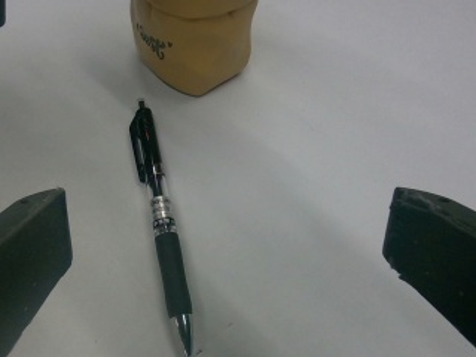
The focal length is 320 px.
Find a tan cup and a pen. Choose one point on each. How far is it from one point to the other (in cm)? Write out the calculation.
Tan cup: at (192, 33), depth ≈ 17.9 cm
Pen: at (142, 125), depth ≈ 19.6 cm
Gap across the image ≈ 5.8 cm
Depth gap = 19.6 − 17.9 = 1.7 cm
Total distance = √(gap across the image² + depth gap²) = √(5.8² + 1.7²) = 6.0 cm
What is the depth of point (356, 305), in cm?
14.7
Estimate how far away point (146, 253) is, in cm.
16.1
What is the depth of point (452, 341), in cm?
13.9
